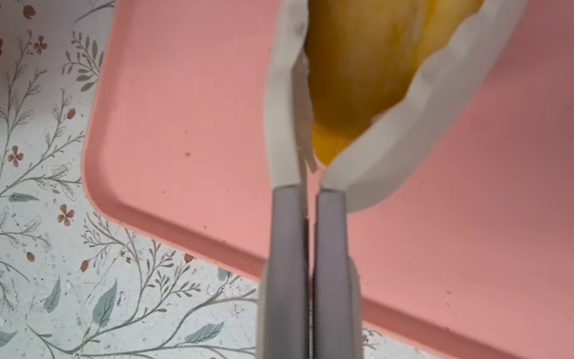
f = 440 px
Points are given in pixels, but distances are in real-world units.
Any idea how far the spot at column 150, row 311 is from the spot at column 57, row 241? A rough figure will do.
=> 89mm
The spot at column 17, row 4 vs the spot at column 99, row 285: how much deeper into the scene is the first? A rough figure will do.
=> 52mm
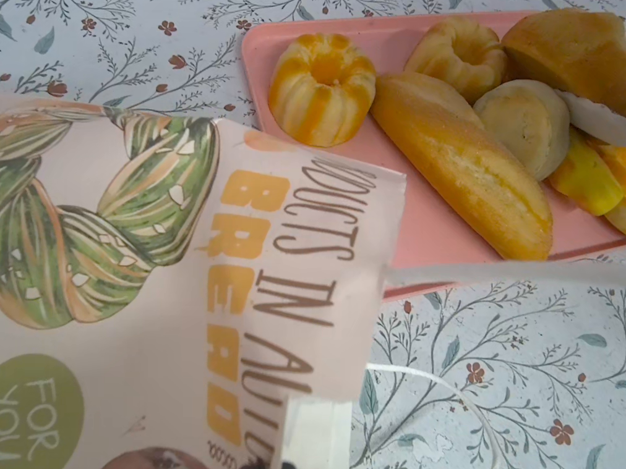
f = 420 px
Any idea how far the spot at column 564, row 165 is from the spot at column 26, row 339? A rough figure will do.
=> 411mm
The spot at column 564, row 165 vs the spot at column 26, row 339: how much deeper into the scene is the first? A rough figure will do.
=> 261mm
